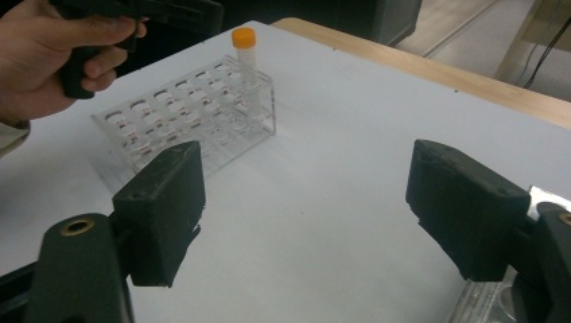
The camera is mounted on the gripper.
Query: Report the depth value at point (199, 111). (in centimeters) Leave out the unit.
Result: 26.7
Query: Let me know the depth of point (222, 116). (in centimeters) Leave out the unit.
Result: 28.1
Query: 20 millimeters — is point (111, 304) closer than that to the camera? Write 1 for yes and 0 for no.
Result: 0
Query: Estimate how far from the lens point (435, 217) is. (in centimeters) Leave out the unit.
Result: 9.0
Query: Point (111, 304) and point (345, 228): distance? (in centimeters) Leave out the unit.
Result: 22.7
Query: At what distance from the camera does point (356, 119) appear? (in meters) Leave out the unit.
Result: 0.359
